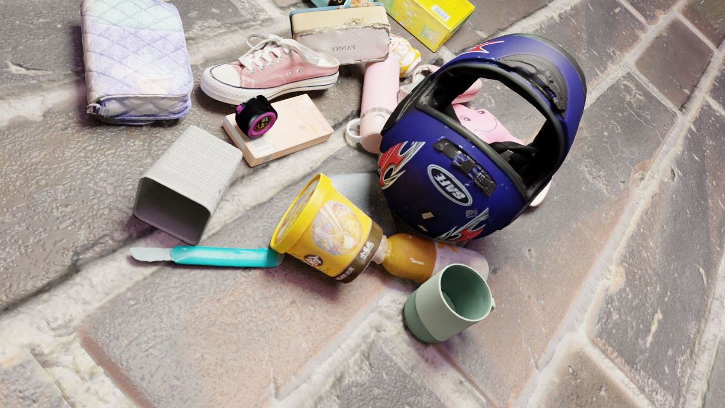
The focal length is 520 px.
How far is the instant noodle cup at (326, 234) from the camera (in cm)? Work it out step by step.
Opposite edges: (290, 205), (367, 266)
True span across the line of sight ≈ 13.2 cm
Span in pixels = √((367 - 290)² + (266 - 205)²) = 98 px
Depth = focal length × true span / span in pixels = 520 × 13.2 / 98 = 70.0 cm
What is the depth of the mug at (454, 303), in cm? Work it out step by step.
Opposite edges: (410, 331), (485, 281)
True span across the line of sight ≈ 12.7 cm
Span in pixels = √((485 - 410)² + (331 - 281)²) = 90 px
Depth = focal length × true span / span in pixels = 520 × 12.7 / 90 = 73.4 cm
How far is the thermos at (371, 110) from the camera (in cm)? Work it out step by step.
Opposite edges: (392, 55), (363, 148)
True span across the line of sight ≈ 17.2 cm
Span in pixels = √((392 - 363)² + (148 - 55)²) = 97 px
Depth = focal length × true span / span in pixels = 520 × 17.2 / 97 = 92.2 cm
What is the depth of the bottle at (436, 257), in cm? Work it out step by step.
Opposite edges: (377, 249), (488, 276)
True span across the line of sight ≈ 16.9 cm
Span in pixels = √((488 - 377)² + (276 - 249)²) = 114 px
Depth = focal length × true span / span in pixels = 520 × 16.9 / 114 = 77.1 cm
